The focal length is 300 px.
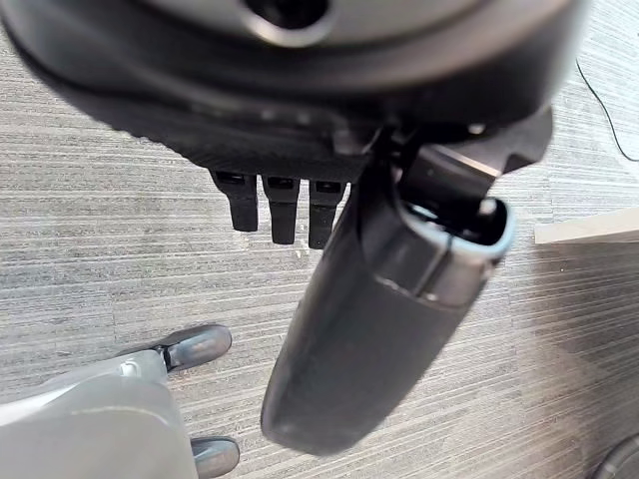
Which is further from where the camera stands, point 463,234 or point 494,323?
point 494,323

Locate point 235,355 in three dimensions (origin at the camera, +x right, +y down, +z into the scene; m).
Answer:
(-0.205, 0.217, 0.627)

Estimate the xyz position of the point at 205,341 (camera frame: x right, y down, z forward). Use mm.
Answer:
(-241, 170, 568)

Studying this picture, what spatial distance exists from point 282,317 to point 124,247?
1.104ft

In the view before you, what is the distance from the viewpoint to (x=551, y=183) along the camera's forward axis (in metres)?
1.032

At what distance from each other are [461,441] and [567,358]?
461mm

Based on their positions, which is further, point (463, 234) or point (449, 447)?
point (449, 447)

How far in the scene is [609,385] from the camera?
1008 millimetres

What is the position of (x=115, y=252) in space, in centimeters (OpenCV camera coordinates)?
(-41.4, 0.4, 57.4)

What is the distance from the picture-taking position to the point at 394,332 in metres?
0.064

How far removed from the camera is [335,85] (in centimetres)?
4.6

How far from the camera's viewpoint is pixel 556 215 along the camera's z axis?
3.346ft

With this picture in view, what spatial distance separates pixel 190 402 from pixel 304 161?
666 mm

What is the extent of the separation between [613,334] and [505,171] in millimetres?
1395

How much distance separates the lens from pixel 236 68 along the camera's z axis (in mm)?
43

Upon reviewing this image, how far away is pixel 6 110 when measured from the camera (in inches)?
21.43

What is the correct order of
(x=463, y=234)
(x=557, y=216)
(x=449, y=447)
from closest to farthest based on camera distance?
(x=463, y=234) → (x=449, y=447) → (x=557, y=216)

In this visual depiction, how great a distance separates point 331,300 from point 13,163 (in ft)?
2.515

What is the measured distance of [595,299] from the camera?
3.382 feet

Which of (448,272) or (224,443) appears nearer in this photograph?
(448,272)

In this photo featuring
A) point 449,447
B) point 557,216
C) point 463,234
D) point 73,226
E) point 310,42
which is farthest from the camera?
point 557,216

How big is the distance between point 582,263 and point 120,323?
1.332 metres

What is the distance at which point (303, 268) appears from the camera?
695 millimetres
